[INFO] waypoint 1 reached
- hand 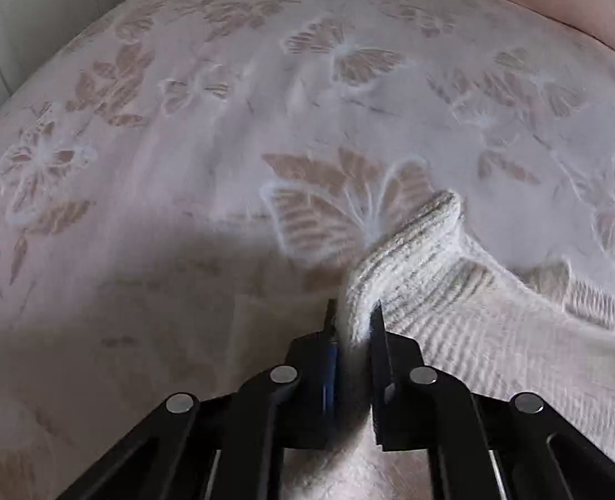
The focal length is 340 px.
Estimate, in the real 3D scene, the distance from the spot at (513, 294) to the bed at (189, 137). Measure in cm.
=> About 23.5 centimeters.
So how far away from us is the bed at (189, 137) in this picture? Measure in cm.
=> About 22.4 centimeters.
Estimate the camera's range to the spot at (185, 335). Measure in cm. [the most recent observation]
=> About 16.6 centimeters.
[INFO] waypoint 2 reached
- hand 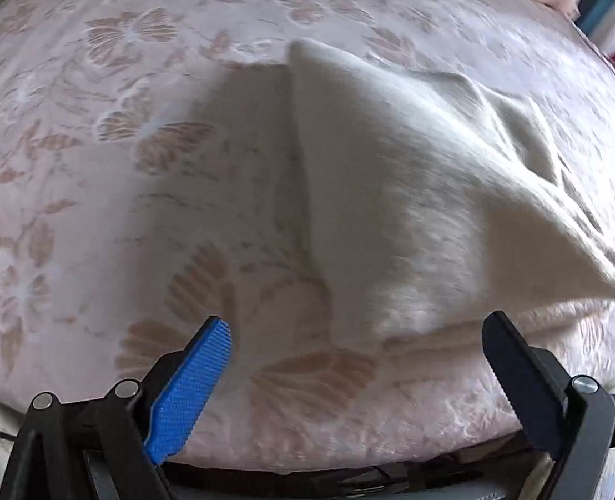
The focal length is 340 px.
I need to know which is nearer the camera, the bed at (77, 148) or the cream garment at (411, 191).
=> The cream garment.
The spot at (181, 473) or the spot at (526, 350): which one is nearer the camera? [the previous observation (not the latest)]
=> The spot at (181, 473).
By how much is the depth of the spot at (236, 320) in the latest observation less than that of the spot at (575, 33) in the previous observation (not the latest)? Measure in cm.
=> 26.3 centimeters.
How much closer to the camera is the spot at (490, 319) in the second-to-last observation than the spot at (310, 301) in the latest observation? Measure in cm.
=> 5.0 centimeters.
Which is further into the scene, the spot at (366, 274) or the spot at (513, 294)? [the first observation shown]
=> The spot at (513, 294).
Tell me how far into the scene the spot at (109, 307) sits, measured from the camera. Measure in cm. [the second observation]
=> About 18.4 centimeters.
